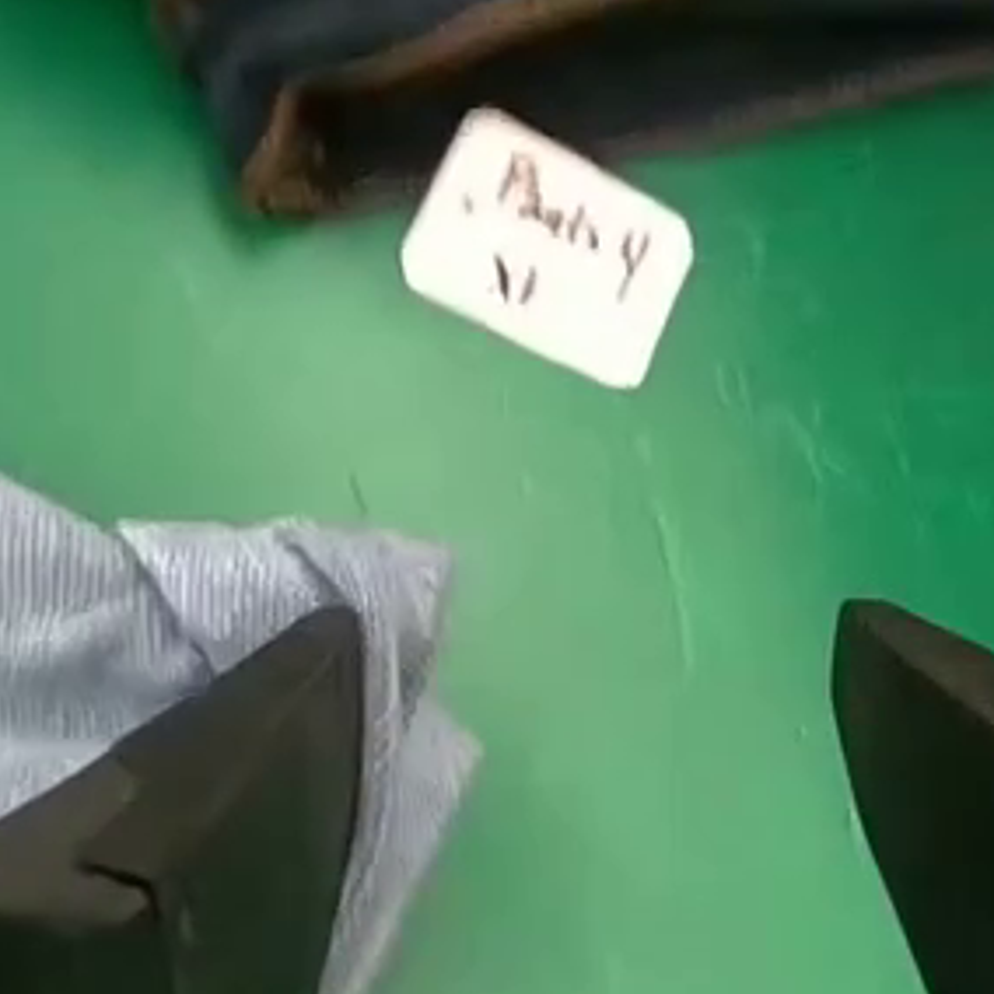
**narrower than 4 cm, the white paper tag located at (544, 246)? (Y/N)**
N.

